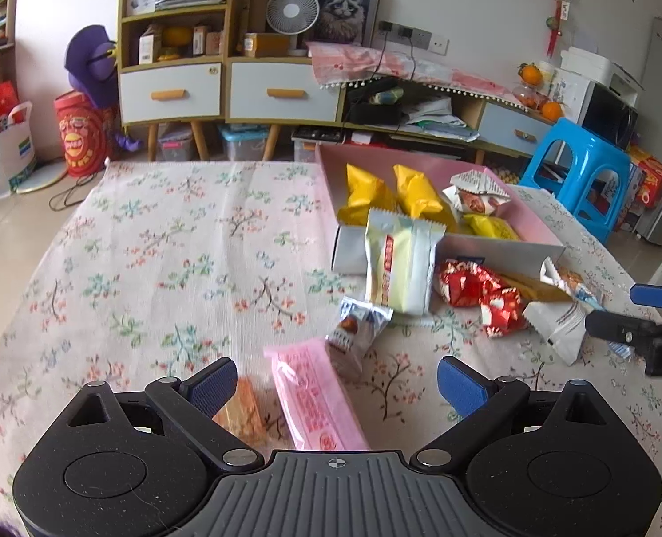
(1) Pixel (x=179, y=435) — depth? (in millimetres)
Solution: 68 millimetres
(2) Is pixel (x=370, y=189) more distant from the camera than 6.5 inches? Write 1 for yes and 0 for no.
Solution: 1
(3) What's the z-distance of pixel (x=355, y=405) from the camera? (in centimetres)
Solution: 19.2 centimetres
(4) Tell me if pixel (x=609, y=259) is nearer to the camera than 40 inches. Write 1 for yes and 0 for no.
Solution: 1
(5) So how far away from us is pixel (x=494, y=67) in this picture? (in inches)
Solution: 45.9 inches
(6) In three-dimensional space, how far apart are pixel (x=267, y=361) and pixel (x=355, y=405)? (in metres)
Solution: 0.064 metres
